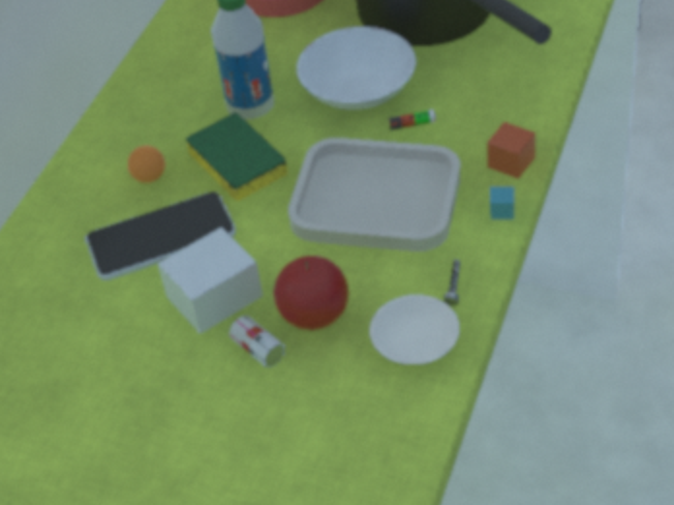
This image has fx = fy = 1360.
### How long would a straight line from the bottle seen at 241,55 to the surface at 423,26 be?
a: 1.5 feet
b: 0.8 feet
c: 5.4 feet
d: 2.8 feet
b

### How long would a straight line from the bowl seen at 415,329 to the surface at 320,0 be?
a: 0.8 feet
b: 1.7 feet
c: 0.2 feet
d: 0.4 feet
b

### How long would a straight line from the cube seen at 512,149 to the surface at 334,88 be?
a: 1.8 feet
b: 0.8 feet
b

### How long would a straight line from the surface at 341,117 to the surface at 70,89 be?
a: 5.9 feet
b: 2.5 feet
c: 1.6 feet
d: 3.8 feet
c

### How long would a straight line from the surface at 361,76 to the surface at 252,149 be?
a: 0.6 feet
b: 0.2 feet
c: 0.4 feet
a

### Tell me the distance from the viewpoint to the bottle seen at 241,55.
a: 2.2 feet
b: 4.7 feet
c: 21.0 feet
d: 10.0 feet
b

